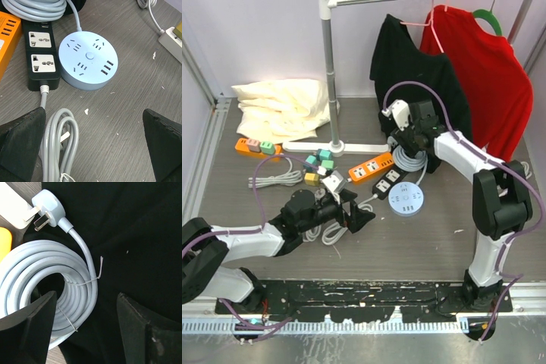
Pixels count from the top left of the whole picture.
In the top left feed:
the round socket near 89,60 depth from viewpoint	285 mm.
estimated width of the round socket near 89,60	106 mm.
